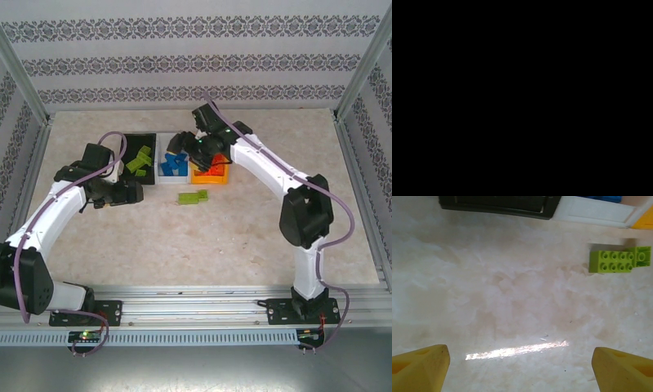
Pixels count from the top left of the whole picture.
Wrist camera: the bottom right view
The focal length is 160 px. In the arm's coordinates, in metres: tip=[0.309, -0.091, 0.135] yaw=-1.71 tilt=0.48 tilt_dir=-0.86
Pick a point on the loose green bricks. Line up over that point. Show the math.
Loose green bricks: pixel (614, 261)
Going straight down, the gripper lands at: (490, 312)
Error right in the image ≈ 0.178 m
Error up in the image ≈ 0.070 m
Image right, in the arm's axes = (cos(yaw), sin(yaw)) = (cos(-1.71), sin(-1.71)) = (-0.139, -0.990)
Image up, in the arm's axes = (-sin(yaw), cos(yaw)) = (0.990, -0.139)
Move = error right · image right + error up · image up = 0.178 · (-0.139, -0.990) + 0.070 · (0.990, -0.139) = (0.045, -0.186) m
New position = tip + move = (0.309, -0.091) + (0.045, -0.186) = (0.354, -0.277) m
Distance to move = √(0.045² + (-0.186)²) = 0.191 m
Lined up before the move (within 0.02 m)? 0.191 ≥ 0.02, so no
